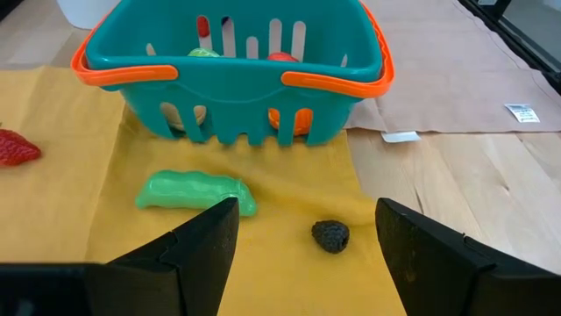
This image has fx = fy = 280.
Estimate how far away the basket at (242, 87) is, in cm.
18.1
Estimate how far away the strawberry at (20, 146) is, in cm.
25.0
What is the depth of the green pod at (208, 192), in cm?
21.2
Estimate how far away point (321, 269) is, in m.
0.203
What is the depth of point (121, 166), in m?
0.242
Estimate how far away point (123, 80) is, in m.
0.176
